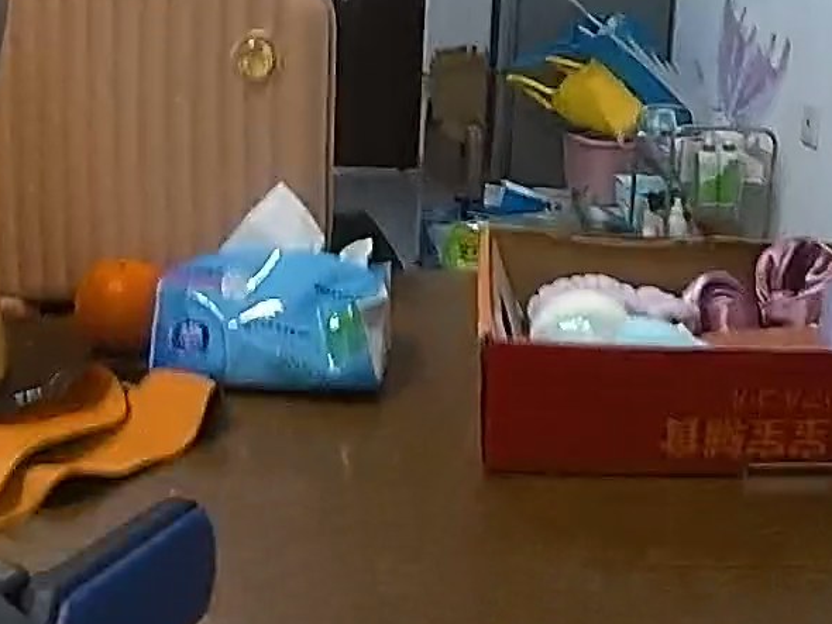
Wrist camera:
If you average the pixel positions of the orange fruit near 117,296 and the blue tissue pack near 277,324, is the result to the right or left of the orange fruit near 117,296?
Right.
Sliding the blue tissue pack near 277,324 straight sideways out of the frame, which way is the longer trip, left or right?
Right.
